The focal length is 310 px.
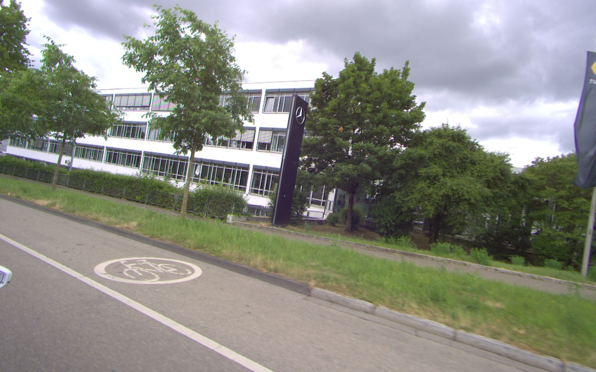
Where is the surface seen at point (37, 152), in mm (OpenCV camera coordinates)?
(-46903, -7272, 54865)

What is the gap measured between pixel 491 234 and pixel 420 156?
7609mm

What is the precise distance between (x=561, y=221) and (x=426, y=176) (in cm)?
617

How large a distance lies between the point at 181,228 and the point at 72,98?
9.93 m

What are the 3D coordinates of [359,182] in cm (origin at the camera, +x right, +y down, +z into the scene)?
(344, -64, 1745)

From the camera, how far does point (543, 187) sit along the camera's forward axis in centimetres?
1586

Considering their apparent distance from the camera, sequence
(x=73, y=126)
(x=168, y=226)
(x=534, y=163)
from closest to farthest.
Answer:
1. (x=168, y=226)
2. (x=73, y=126)
3. (x=534, y=163)

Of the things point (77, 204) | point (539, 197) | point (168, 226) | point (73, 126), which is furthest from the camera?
point (539, 197)

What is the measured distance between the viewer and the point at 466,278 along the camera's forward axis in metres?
6.42

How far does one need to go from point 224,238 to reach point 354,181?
12.3m

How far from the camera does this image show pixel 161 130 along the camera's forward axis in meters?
9.21

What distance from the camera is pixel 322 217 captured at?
2618 centimetres

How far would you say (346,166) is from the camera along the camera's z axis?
1549 cm

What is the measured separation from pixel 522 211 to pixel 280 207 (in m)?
12.5

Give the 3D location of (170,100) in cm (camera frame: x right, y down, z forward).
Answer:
(-370, -259, 878)

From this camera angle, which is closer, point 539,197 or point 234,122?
point 234,122

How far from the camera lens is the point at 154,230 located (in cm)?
761

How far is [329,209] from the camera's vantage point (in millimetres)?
24926

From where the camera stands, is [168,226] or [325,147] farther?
[325,147]

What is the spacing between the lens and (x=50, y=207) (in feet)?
32.1

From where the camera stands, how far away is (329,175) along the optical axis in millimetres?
15756

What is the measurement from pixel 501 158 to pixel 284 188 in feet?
34.4

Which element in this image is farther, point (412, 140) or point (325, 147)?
point (325, 147)
